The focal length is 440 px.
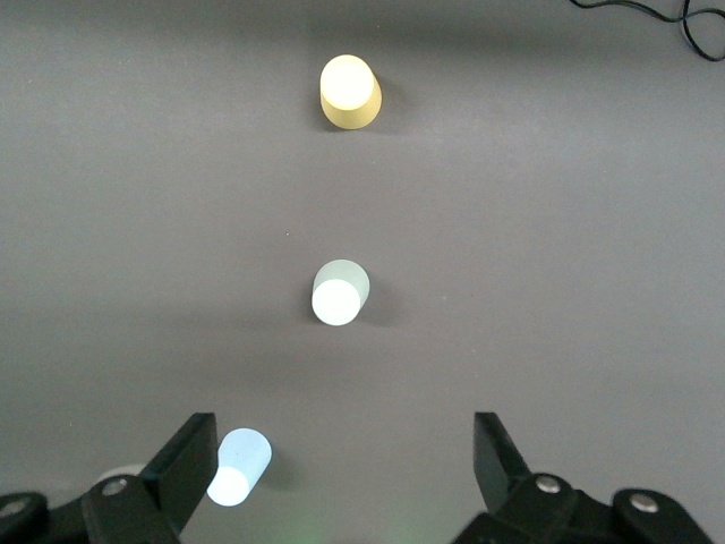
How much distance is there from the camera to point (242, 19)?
0.537 meters

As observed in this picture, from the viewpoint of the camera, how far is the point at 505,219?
1.890 ft

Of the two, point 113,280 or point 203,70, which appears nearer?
point 203,70

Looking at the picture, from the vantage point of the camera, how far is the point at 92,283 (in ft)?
1.991

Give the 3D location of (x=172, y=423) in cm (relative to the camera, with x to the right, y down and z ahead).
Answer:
(-28.6, 22.2, 64.5)

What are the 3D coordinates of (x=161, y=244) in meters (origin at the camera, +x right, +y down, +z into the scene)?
(-0.278, -0.040, 0.594)

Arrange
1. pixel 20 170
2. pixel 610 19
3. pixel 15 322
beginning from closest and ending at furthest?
pixel 610 19 → pixel 20 170 → pixel 15 322

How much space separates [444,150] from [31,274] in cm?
59.2

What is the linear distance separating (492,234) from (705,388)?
38.1cm

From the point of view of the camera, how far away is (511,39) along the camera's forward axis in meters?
0.535

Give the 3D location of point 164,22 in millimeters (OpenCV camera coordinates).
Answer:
(-250, -313, 540)

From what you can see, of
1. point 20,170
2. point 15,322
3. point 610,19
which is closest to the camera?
point 610,19

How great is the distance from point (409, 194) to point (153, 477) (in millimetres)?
498

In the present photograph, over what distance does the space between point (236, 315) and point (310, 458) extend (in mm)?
241

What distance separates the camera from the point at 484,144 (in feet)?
1.834

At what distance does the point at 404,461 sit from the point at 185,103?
0.582 metres

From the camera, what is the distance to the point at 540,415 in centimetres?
62.8

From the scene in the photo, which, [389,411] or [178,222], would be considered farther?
[389,411]

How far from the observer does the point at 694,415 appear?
0.622 meters

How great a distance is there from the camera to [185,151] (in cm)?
56.9

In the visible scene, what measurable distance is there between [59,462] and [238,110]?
0.592 metres

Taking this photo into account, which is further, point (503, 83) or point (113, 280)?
point (113, 280)

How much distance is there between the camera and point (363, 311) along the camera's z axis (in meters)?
0.605
